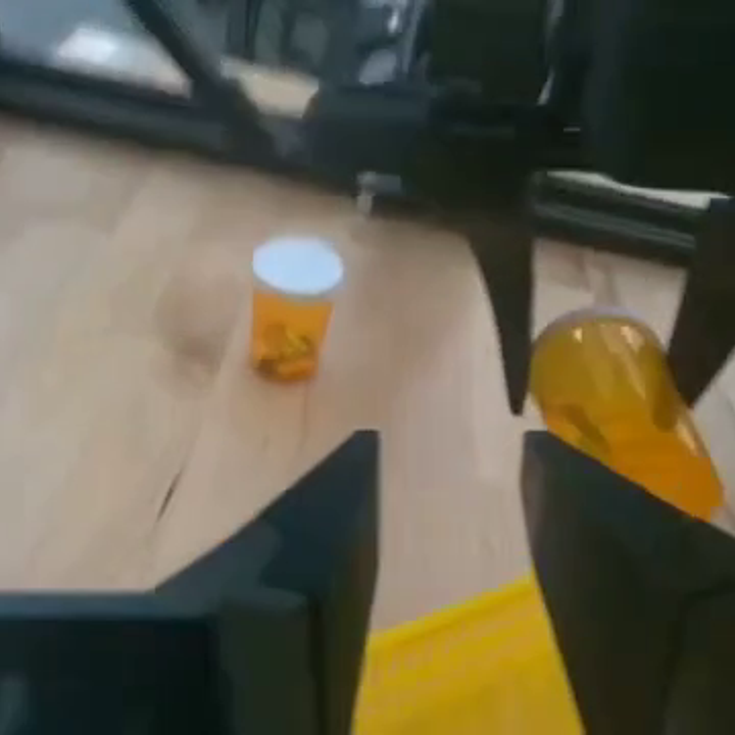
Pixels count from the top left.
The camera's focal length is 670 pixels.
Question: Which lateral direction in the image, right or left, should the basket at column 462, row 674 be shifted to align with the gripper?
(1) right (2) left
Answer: (2)

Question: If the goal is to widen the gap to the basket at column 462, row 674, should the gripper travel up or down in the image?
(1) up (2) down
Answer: (1)

